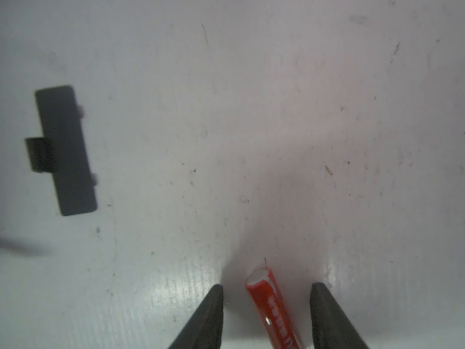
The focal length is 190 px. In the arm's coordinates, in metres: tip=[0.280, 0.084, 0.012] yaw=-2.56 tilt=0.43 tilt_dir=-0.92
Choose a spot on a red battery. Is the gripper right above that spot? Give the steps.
Red battery: pixel (271, 304)
Where the gripper would land: (255, 293)
Error right in the image ~ 0.007 m
Error up in the image ~ 0.000 m
Image right, in the arm's axes = (cos(yaw), sin(yaw)) = (cos(-2.56), sin(-2.56)) = (-0.836, -0.549)
Image up, in the arm's axes = (-sin(yaw), cos(yaw)) = (0.549, -0.836)
Move = error right * image right + error up * image up = 0.007 * (-0.836, -0.549) + 0.000 * (0.549, -0.836) = (-0.006, -0.004) m
Target = tip + move = (0.280, 0.084) + (-0.006, -0.004) = (0.274, 0.080) m
Length of the move = sqrt((-0.006)**2 + (-0.004)**2) = 0.007 m
Lined up (within 0.02 m)? 0.007 < 0.02, so yes
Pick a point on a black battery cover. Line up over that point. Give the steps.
Black battery cover: pixel (63, 151)
Where the gripper would land: (255, 293)
Error right in the image ~ -0.092 m
Error up in the image ~ 0.063 m
Image right, in the arm's axes = (cos(yaw), sin(yaw)) = (cos(-2.56), sin(-2.56)) = (-0.836, -0.549)
Image up, in the arm's axes = (-sin(yaw), cos(yaw)) = (0.549, -0.836)
Move = error right * image right + error up * image up = -0.092 * (-0.836, -0.549) + 0.063 * (0.549, -0.836) = (0.111, -0.002) m
Target = tip + move = (0.280, 0.084) + (0.111, -0.002) = (0.391, 0.082) m
Length of the move = sqrt(0.111**2 + (-0.002)**2) = 0.111 m
Lined up before the move (within 0.02 m)? 0.111 >= 0.02, so no
